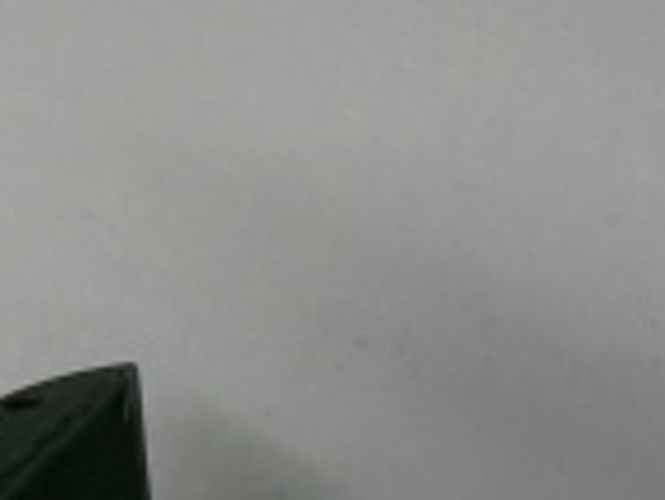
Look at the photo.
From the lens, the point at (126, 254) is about 5.0 inches away.
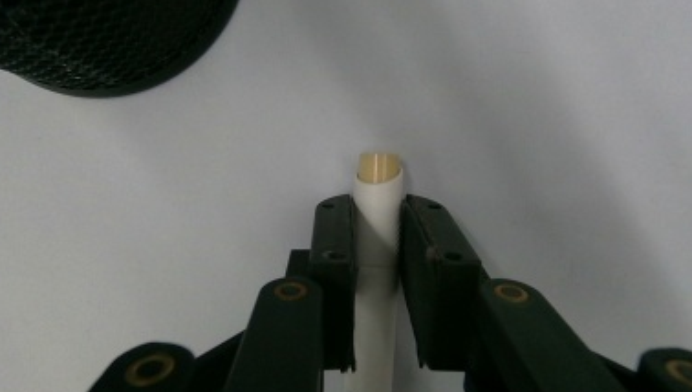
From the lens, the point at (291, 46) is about 4.3 inches away.
